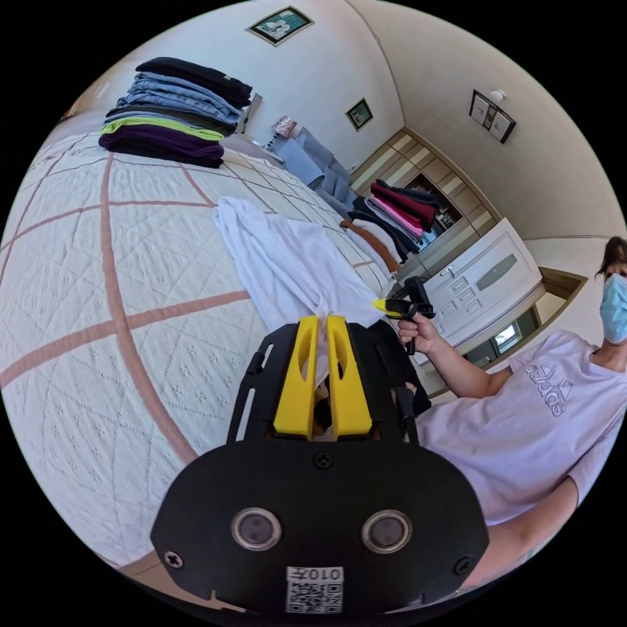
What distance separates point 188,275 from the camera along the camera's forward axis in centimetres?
16.2

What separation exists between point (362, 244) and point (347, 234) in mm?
93

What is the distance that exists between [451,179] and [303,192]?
373.2cm

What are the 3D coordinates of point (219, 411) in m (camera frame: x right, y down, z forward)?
(-0.079, 0.075, 0.128)

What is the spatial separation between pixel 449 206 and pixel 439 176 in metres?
0.657

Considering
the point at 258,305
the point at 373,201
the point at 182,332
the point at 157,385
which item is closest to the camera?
the point at 157,385

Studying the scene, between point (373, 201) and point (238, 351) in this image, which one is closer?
point (238, 351)

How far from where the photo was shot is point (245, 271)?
0.216m

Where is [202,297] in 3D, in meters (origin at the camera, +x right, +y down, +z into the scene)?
(-0.114, -0.022, 0.163)

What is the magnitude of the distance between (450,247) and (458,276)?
1648 millimetres

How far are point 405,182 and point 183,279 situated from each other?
436.5cm

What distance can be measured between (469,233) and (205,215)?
4141 millimetres

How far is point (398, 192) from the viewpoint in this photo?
0.652 meters

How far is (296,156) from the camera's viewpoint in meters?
1.661

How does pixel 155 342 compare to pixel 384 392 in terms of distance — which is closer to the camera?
pixel 384 392

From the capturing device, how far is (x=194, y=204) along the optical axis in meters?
0.227

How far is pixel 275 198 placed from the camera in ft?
1.628

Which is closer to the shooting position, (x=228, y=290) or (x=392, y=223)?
(x=228, y=290)

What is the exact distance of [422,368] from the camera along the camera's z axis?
2.302 meters

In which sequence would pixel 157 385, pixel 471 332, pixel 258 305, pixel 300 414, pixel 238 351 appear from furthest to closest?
pixel 471 332 → pixel 258 305 → pixel 238 351 → pixel 157 385 → pixel 300 414

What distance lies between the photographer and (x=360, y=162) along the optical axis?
9.977ft

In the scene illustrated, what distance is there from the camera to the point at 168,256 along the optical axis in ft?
0.503

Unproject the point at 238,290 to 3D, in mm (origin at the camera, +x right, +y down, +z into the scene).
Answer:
(-90, -33, 200)
